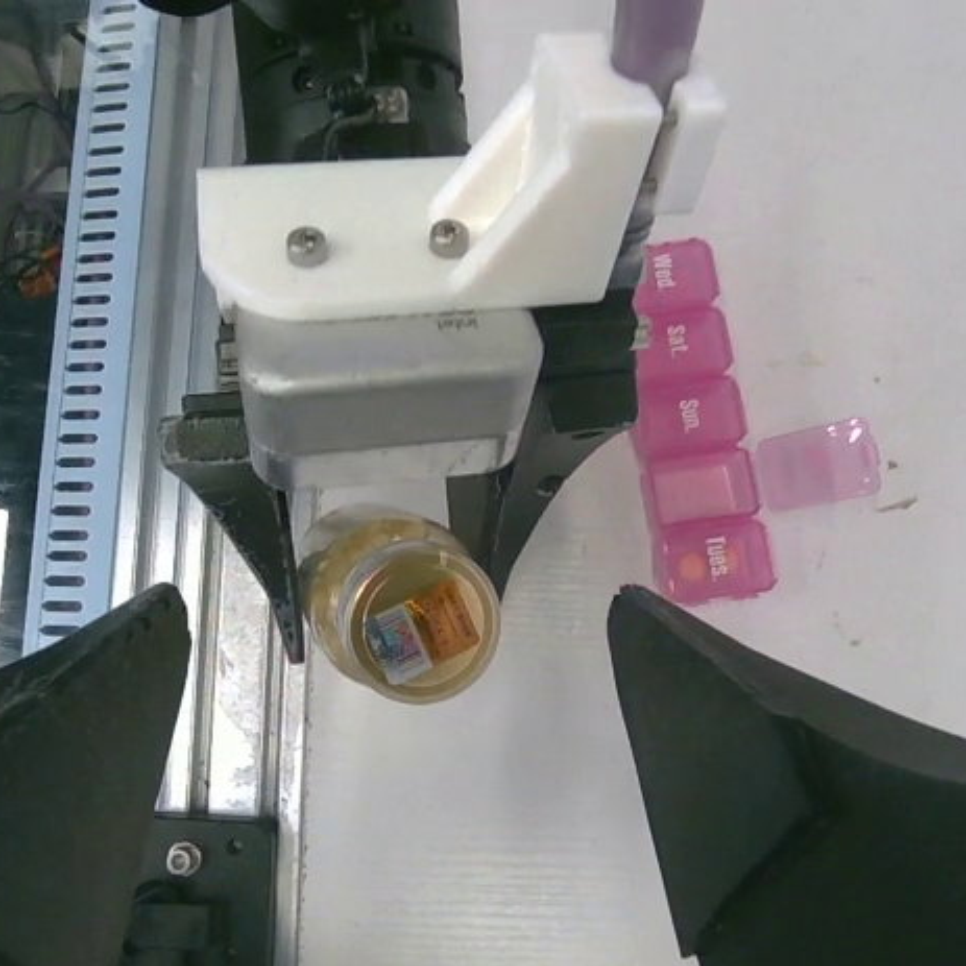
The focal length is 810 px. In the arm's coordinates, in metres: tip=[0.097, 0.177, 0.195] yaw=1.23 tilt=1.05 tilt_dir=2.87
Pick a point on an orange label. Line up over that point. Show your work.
Orange label: pixel (443, 620)
Where the gripper would land: (426, 613)
Error right in the image ≈ 0.004 m
Error up in the image ≈ -0.002 m
Image right, in the arm's axes = (cos(yaw), sin(yaw)) = (cos(1.23), sin(1.23)) = (0.334, 0.942)
Image up, in the arm's axes = (-sin(yaw), cos(yaw)) = (-0.942, 0.334)
Move = error right · image right + error up · image up = 0.004 · (0.334, 0.942) + (-0.002) · (-0.942, 0.334) = (0.003, 0.003) m
New position = tip + move = (0.097, 0.177) + (0.003, 0.003) = (0.100, 0.180) m
Distance to move = √(0.003² + 0.003²) = 0.004 m
Already lined up (within 0.02 m)? 0.004 < 0.02, so yes
